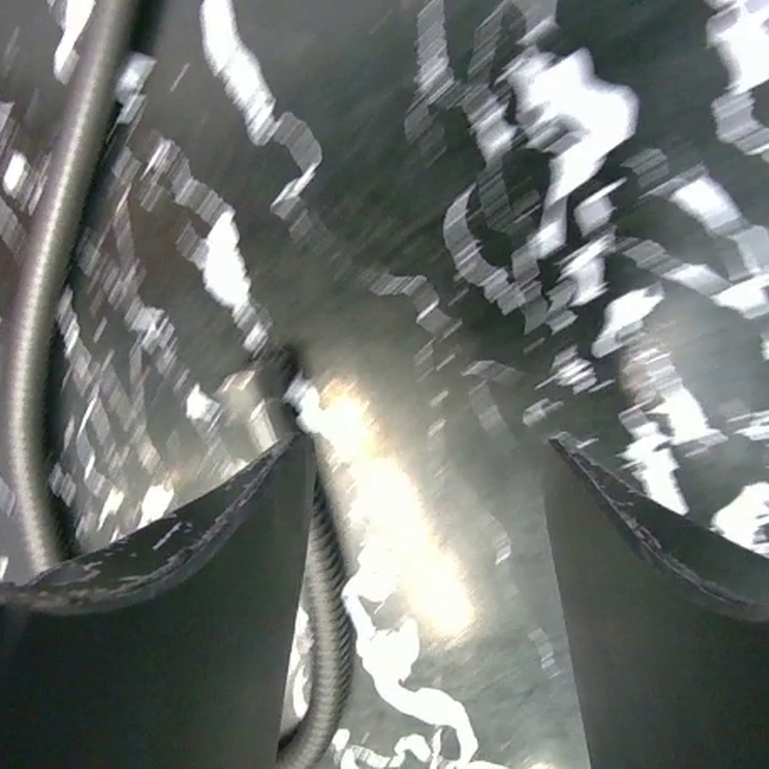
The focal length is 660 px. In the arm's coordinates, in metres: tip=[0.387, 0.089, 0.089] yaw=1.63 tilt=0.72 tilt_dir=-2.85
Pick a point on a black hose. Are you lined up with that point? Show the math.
Black hose: pixel (91, 95)
Going straight down, the gripper lands at: (472, 389)
Error right in the image ≈ -0.128 m
Error up in the image ≈ 0.100 m
Image right, in the arm's axes = (cos(yaw), sin(yaw)) = (cos(1.63), sin(1.63)) = (-0.059, 0.998)
Image up, in the arm's axes = (-sin(yaw), cos(yaw)) = (-0.998, -0.059)
Move = error right × image right + error up × image up = -0.128 × (-0.059, 0.998) + 0.100 × (-0.998, -0.059) = (-0.092, -0.134) m
Goal = tip + move = (0.387, 0.089) + (-0.092, -0.134) = (0.295, -0.045) m
Distance to move = √((-0.092)² + (-0.134)²) = 0.163 m
Lined up (within 0.02 m)? 0.163 ≥ 0.02, so no
